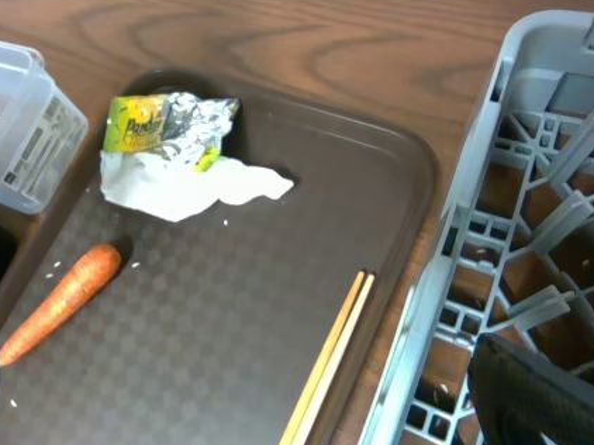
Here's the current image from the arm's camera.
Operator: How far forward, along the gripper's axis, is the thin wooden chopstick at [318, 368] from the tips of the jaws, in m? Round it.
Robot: roughly 0.17m
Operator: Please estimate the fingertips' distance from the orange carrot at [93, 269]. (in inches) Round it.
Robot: roughly 12in
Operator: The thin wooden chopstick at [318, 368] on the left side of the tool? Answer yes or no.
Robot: no
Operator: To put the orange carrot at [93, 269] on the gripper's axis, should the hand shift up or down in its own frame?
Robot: down
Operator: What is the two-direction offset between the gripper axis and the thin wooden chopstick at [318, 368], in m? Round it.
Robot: right: 0.05m / down: 0.16m
